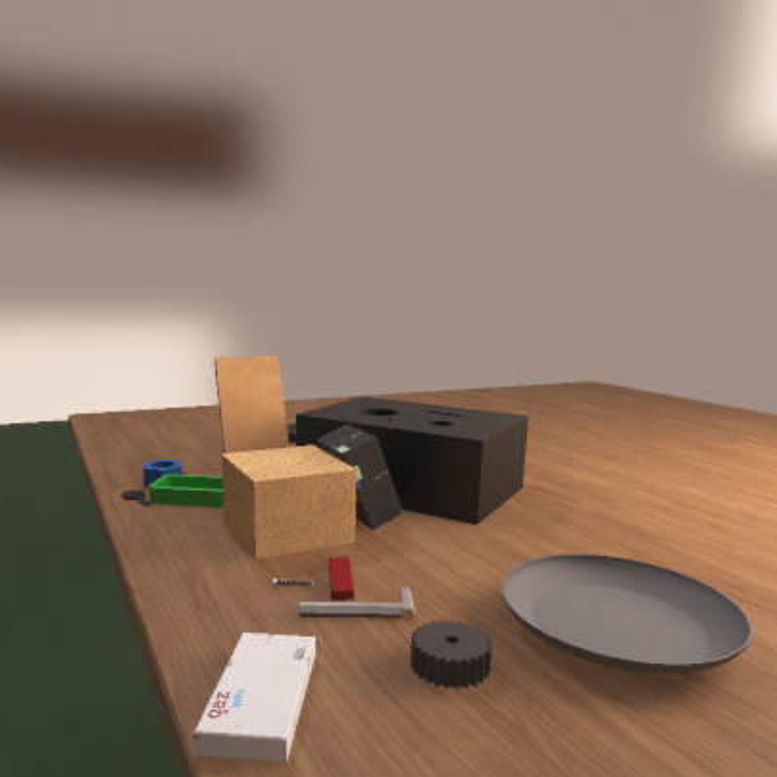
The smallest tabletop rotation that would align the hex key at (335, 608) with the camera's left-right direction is 3°.
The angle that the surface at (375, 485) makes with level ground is 90°.
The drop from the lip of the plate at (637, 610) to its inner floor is 1.6 cm.
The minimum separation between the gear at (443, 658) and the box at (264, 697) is 5.4 cm.
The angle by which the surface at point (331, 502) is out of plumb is 0°.
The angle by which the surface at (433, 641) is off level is 0°.
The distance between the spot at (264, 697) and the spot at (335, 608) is 10.7 cm.
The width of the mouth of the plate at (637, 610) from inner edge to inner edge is 14.1 cm.
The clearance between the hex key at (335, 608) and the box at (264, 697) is 4.2 cm.
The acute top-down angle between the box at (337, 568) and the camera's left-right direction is 83°.
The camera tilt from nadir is 81°.
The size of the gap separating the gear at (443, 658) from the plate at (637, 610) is 2.6 cm.
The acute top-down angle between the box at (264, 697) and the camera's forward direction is 2°.
